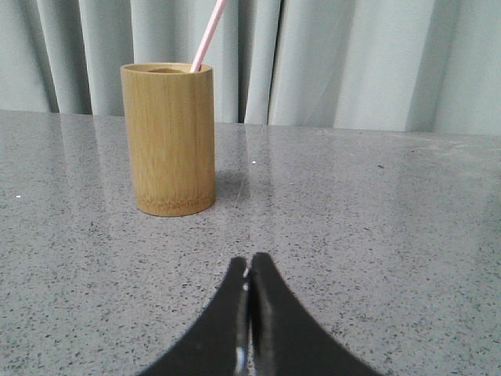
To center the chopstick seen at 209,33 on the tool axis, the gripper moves 1.6 inches to the left and 2.8 inches up.
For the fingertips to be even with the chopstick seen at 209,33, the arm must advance 11.4 inches.
